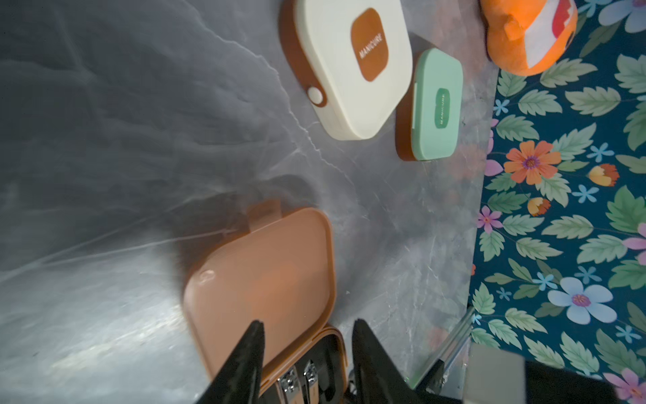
gripper lateral delta to the open brown case located at (265, 266) ... Left 3.3 centimeters
TCP to the open brown case located at (265, 266) along tool axis ... 6.2 centimeters
